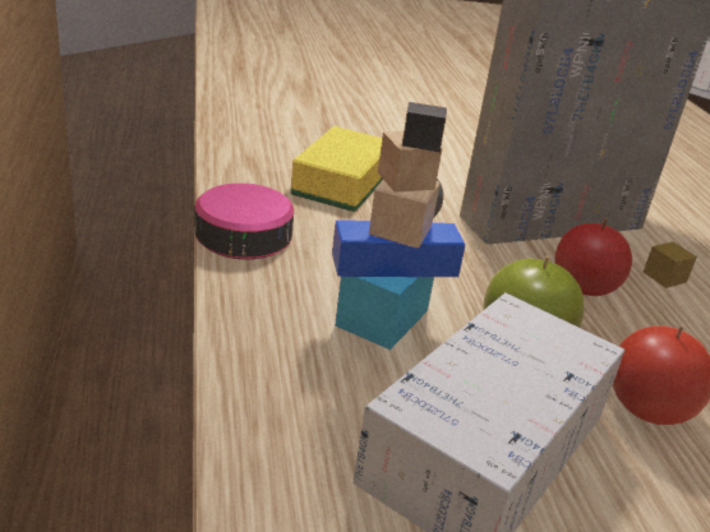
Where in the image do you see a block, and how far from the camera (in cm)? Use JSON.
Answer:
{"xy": [424, 126], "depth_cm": 51.8}

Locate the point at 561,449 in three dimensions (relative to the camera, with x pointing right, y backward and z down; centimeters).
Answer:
(12.5, -46.2, 11.2)

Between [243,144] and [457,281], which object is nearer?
[457,281]

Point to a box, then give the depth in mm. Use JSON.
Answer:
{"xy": [485, 425], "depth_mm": 430}

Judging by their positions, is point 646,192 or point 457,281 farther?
point 646,192

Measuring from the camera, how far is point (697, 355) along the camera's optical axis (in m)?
0.511

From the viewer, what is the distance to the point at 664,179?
936mm

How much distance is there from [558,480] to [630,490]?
0.047m

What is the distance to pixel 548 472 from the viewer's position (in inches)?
18.04

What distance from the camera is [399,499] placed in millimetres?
445

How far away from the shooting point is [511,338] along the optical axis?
50.3cm

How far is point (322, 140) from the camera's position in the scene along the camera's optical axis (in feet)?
2.659

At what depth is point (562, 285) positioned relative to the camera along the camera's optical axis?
56.0 centimetres

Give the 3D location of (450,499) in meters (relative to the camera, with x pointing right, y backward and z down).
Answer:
(0.052, -0.418, 0.127)

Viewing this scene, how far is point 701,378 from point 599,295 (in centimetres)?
16.9

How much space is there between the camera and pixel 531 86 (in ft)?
2.164

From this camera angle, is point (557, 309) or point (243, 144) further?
point (243, 144)

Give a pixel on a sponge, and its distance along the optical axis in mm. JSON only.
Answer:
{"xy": [337, 169], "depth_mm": 756}

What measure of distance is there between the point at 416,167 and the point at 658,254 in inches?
11.94

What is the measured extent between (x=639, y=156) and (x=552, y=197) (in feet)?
0.331
